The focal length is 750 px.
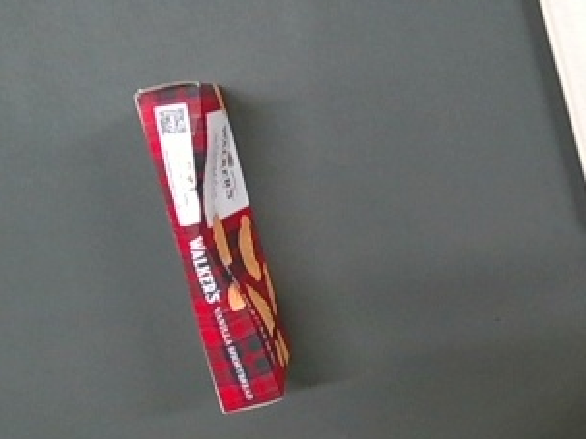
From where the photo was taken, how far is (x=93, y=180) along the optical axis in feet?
1.87

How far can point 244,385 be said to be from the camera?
0.49m

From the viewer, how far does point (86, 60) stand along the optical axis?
0.56m

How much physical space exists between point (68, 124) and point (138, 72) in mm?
65

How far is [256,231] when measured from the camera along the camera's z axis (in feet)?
1.86

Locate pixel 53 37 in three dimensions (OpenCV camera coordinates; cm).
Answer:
(-17.3, -13.0, 55.5)

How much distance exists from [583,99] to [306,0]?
0.699 feet

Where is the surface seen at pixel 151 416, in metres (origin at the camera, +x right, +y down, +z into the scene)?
(-0.113, 0.159, 0.595)

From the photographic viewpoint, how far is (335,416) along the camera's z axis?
0.59m

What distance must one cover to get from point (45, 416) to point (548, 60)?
1.555 feet

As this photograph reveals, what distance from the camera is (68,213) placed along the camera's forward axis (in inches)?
22.58

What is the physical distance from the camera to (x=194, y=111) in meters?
0.46

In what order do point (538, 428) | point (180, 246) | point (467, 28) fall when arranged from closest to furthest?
point (180, 246), point (467, 28), point (538, 428)

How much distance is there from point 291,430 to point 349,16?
1.051 ft

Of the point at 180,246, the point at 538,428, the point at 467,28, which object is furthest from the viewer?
the point at 538,428

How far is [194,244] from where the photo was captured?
463 millimetres

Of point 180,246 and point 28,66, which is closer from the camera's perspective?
point 180,246

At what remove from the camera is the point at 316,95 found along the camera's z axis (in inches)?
21.89

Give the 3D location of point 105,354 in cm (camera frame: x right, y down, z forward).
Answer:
(-14.8, 10.7, 58.9)

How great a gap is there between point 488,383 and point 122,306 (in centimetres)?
29.3

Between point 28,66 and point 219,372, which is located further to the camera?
point 28,66

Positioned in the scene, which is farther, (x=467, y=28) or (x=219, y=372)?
(x=467, y=28)
